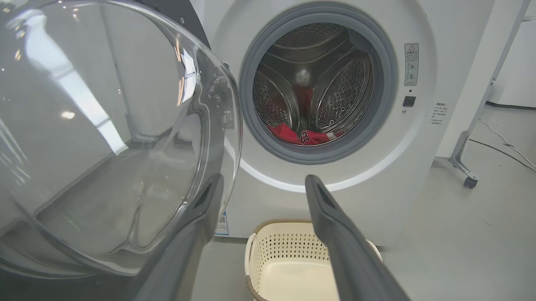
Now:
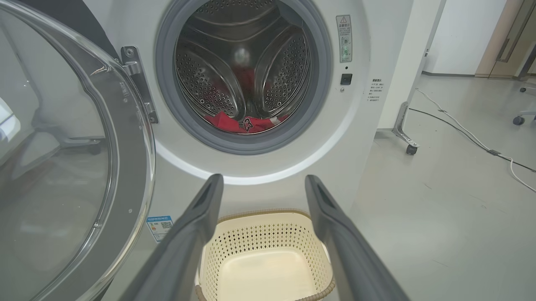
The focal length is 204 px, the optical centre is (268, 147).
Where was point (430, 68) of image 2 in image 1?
[495, 99]
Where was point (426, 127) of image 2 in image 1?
[489, 161]
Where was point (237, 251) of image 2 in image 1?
[279, 255]
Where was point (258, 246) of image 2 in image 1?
[301, 254]
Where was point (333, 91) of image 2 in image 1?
[395, 112]
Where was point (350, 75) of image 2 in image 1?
[413, 98]
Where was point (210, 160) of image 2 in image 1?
[270, 165]
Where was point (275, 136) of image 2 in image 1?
[331, 150]
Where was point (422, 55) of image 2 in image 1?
[488, 84]
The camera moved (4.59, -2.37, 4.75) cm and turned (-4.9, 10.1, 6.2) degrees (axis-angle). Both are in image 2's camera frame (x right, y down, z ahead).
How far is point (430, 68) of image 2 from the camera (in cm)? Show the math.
Match in image 1: (495, 99)
Lens distortion: too large to triangulate
Depth ≈ 242.8 cm
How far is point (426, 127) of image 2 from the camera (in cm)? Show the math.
Match in image 1: (489, 161)
Lens distortion: too large to triangulate
Depth ≈ 129.1 cm
